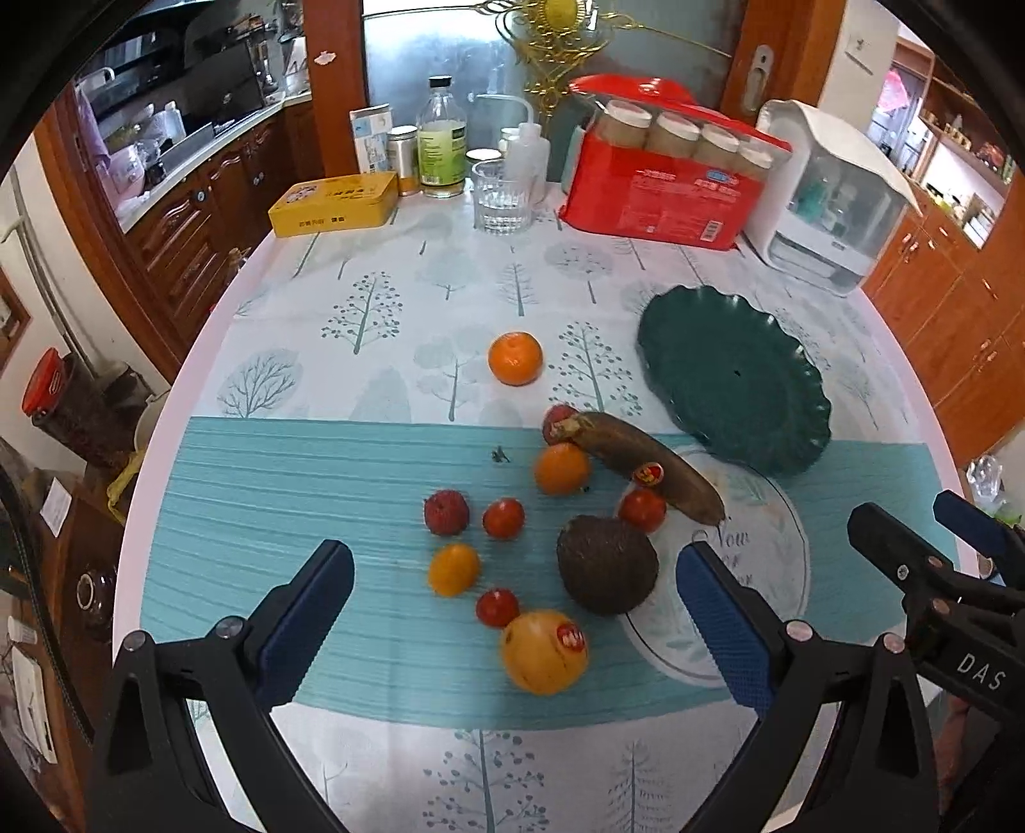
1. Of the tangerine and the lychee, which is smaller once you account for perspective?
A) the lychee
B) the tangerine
A)
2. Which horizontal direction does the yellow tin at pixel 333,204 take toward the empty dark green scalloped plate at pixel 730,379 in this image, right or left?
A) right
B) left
A)
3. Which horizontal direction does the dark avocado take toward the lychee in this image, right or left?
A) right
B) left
B)
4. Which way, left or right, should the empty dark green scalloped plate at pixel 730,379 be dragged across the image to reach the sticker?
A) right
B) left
B)
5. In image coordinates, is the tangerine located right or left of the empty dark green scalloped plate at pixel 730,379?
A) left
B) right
A)
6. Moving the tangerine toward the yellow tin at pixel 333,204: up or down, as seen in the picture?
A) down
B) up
B)
